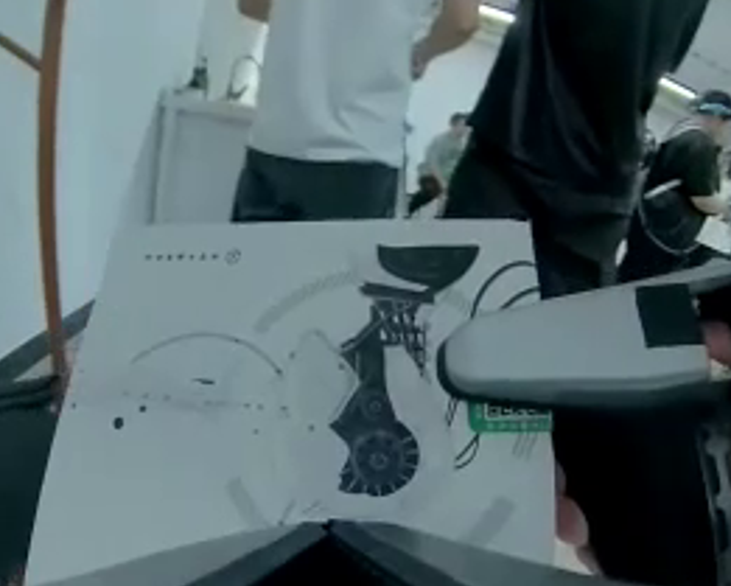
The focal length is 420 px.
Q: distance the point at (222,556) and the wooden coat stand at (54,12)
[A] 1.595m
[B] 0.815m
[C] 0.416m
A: [B]
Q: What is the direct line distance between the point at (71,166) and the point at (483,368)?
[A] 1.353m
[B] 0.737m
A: [A]
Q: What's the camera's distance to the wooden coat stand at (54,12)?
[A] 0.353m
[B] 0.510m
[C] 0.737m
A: [B]
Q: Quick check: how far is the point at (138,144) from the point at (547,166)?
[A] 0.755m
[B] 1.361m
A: [B]
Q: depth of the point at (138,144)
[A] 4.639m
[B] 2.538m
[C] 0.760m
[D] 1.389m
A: [D]
